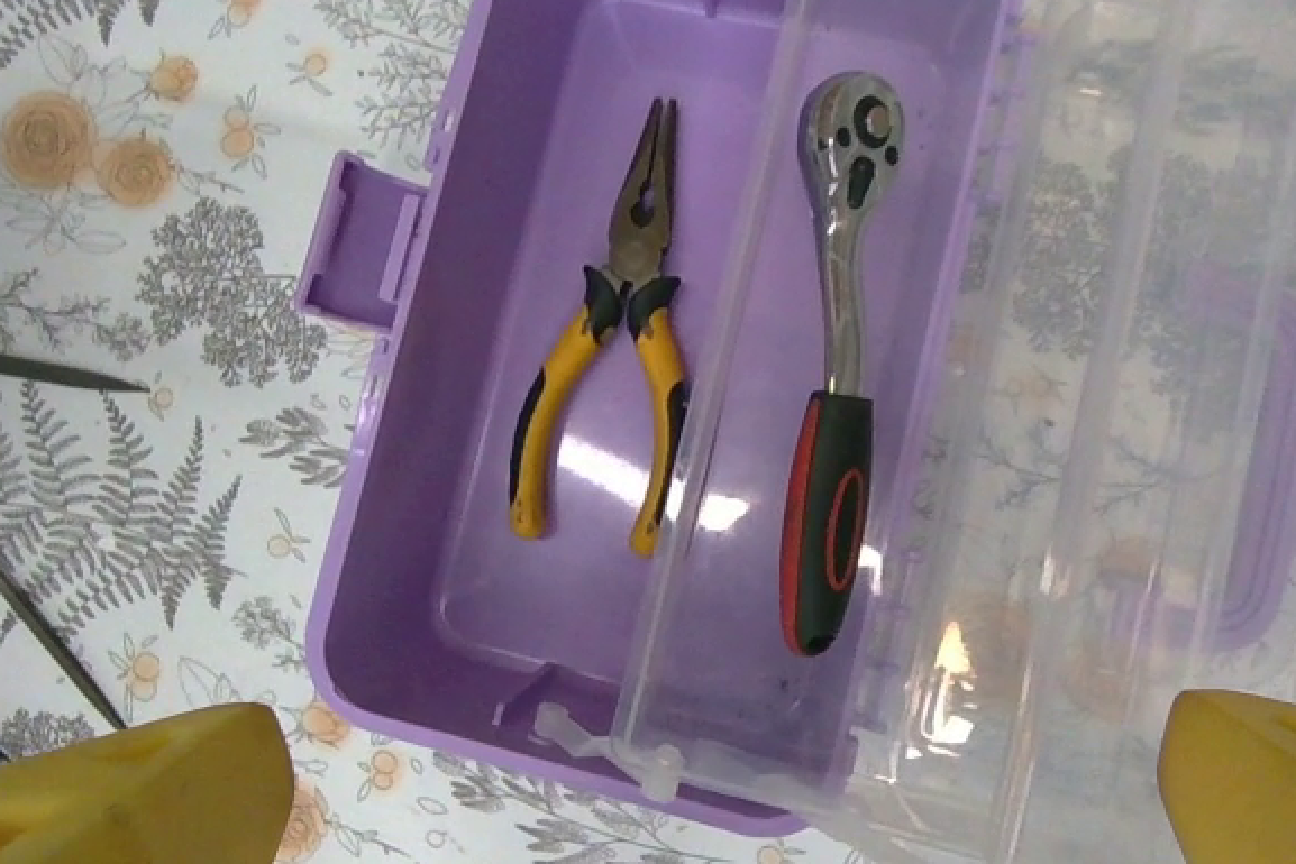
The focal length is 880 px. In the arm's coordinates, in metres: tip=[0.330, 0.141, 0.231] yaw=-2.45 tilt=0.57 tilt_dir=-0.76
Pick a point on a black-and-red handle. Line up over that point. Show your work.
Black-and-red handle: pixel (829, 483)
Going straight down, the gripper lands at: (765, 584)
Gap right in the image ≈ 0.018 m
Gap up in the image ≈ 0.032 m
Image right, in the arm's axes = (cos(yaw), sin(yaw)) = (cos(-2.45), sin(-2.45)) = (-0.770, -0.638)
Image up, in the arm's axes = (-sin(yaw), cos(yaw)) = (0.638, -0.770)
Move = gap right × image right + gap up × image up = 0.018 × (-0.770, -0.638) + 0.032 × (0.638, -0.770) = (0.007, -0.036) m
Goal = tip + move = (0.330, 0.141) + (0.007, -0.036) = (0.337, 0.105) m
Length of the move = √(0.007² + (-0.036)²) = 0.037 m
Lined up already (within 0.02 m)? 0.037 ≥ 0.02, so no
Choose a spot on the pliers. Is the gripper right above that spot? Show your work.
Pliers: pixel (630, 288)
Going straight down, the gripper lands at: (765, 584)
Gap right in the image ≈ -0.045 m
Gap up in the image ≈ 0.104 m
Image right, in the arm's axes = (cos(yaw), sin(yaw)) = (cos(-2.45), sin(-2.45)) = (-0.770, -0.638)
Image up, in the arm's axes = (-sin(yaw), cos(yaw)) = (0.638, -0.770)
Move = gap right × image right + gap up × image up = -0.045 × (-0.770, -0.638) + 0.104 × (0.638, -0.770) = (0.101, -0.051) m
Goal = tip + move = (0.330, 0.141) + (0.101, -0.051) = (0.431, 0.090) m
Length of the move = √(0.101² + (-0.051)²) = 0.113 m
Lined up (within 0.02 m)? 0.113 ≥ 0.02, so no
